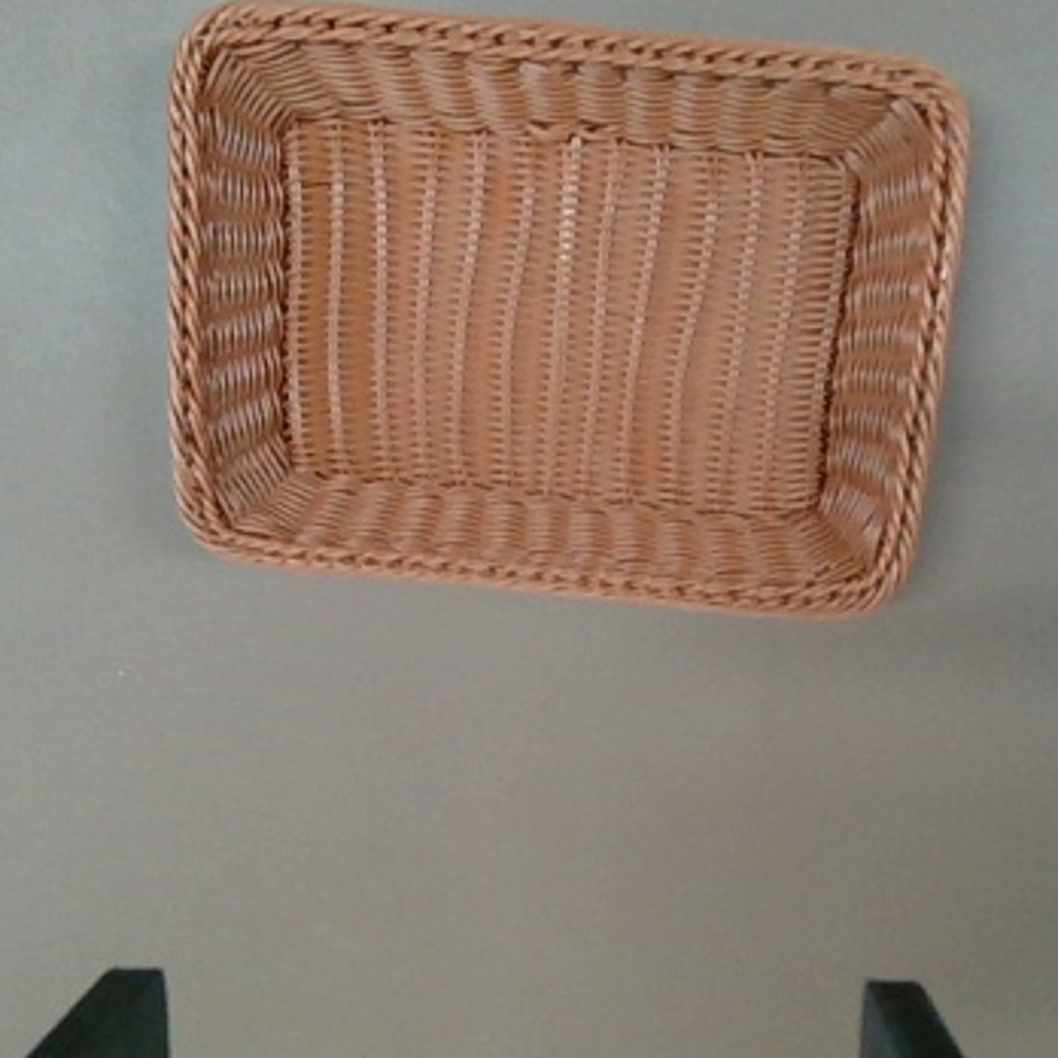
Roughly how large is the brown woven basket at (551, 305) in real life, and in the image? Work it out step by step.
Physical span ~ 34.3 cm
Opposite edges: (174, 272), (940, 343)
Apparent span = sqrt((940 - 174)**2 + (343 - 272)**2) = 769 px
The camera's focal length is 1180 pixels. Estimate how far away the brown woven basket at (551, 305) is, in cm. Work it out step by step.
Depth = focal length * physical span / apparent span = 1180 * 34.3 / 769 = 52.6 cm
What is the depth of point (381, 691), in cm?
63.2
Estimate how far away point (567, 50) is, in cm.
50.0
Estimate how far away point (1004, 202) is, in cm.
55.9
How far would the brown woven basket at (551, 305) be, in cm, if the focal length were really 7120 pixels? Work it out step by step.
Depth = focal length * physical span / apparent span = 7120 * 34.3 / 769 = 317.6 cm
